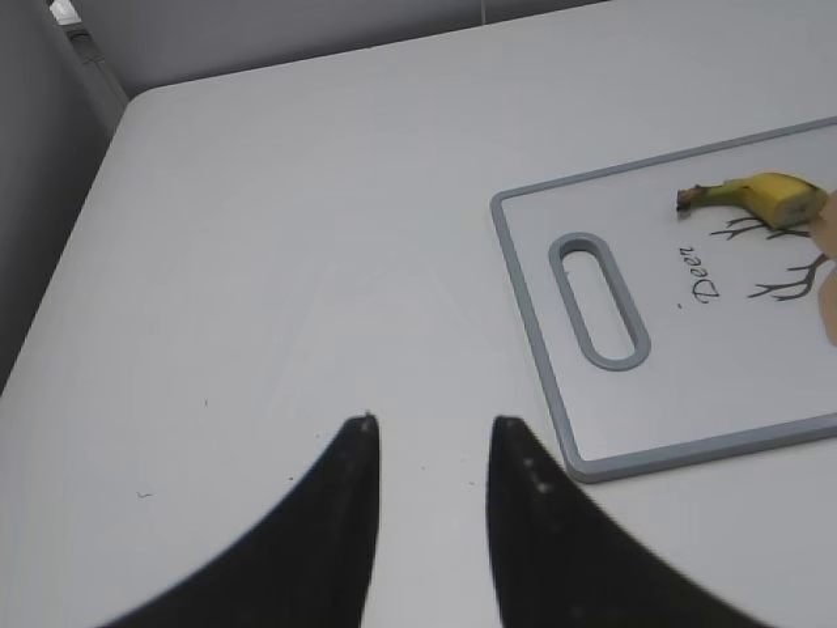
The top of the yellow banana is 1.3 in above the tabletop.
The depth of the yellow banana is 15.7 in.
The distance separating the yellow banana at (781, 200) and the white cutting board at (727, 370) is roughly 4.6 in.
